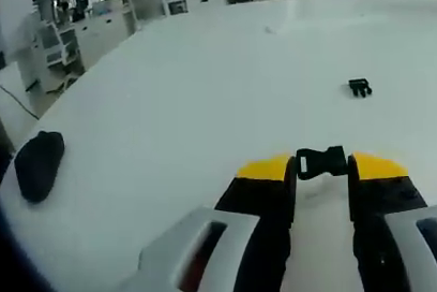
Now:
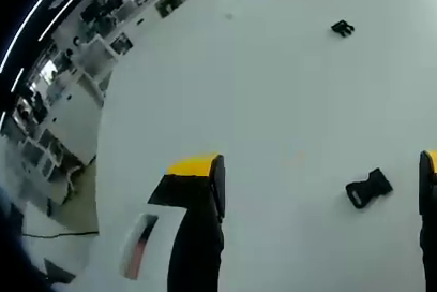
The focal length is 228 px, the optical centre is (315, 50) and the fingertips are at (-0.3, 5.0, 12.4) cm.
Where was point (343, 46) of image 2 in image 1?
[351, 105]
